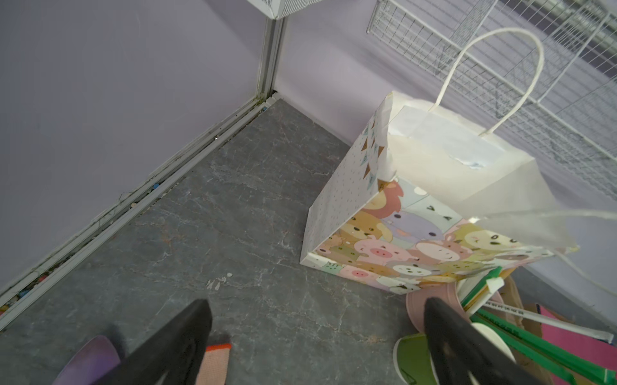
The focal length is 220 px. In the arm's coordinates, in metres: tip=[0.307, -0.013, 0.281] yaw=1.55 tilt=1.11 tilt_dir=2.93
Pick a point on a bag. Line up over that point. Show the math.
Bag: at (427, 173)
Spot straight below the gripper: (243, 337)
Offset right in the image: about 0.213 m
Offset up in the image: about 0.187 m
Image right, in the arm's axes = (cos(yaw), sin(yaw)) = (cos(1.55), sin(1.55)) = (0.021, 1.000)
Image up, in the arm's axes = (-sin(yaw), cos(yaw)) = (-1.000, 0.021)
Move = offset right * image right + offset up * image up = 0.213 * (0.021, 1.000) + 0.187 * (-1.000, 0.021) = (-0.183, 0.217) m
Goal = tip + move = (0.307, -0.013) + (-0.183, 0.217) = (0.124, 0.204) m
Distance to move = sqrt((-0.183)^2 + 0.217^2) = 0.284 m
Already lined up (within 0.02 m)? 0.284 >= 0.02, so no
